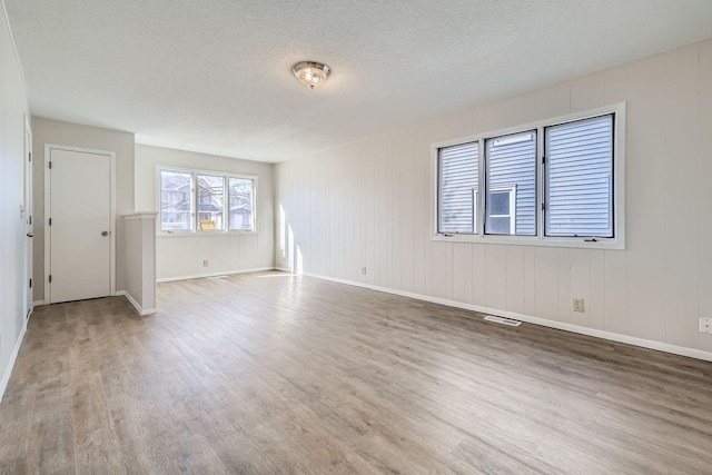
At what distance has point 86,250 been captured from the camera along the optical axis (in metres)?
4.67

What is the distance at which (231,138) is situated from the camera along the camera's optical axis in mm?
5332

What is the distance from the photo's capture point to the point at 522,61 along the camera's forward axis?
2.85m

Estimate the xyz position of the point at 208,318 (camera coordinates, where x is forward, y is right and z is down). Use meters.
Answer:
(3.69, -1.66, 0.91)

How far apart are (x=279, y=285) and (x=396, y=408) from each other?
407 cm

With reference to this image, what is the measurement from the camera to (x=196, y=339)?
3010 millimetres

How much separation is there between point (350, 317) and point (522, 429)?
2242mm

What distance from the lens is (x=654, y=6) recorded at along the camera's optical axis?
2.14 m

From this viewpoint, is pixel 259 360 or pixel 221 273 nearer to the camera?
pixel 259 360

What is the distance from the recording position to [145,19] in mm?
2258

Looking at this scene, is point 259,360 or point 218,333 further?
point 218,333

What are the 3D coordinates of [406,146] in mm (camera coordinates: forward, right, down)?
(4758, 734, -1322)

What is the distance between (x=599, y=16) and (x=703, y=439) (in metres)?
2.58

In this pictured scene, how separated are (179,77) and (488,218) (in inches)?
142

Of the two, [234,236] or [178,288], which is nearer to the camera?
[178,288]

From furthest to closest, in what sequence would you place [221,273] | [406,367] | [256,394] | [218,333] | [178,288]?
[221,273]
[178,288]
[218,333]
[406,367]
[256,394]

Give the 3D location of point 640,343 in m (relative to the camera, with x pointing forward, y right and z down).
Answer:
(2.85, 2.47, 0.92)

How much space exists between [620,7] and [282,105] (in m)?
3.10

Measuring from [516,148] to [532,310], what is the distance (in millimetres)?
1784

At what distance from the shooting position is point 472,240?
13.1ft

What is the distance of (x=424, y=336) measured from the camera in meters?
3.11

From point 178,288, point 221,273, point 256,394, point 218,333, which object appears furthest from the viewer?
point 221,273

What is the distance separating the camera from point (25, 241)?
3361mm
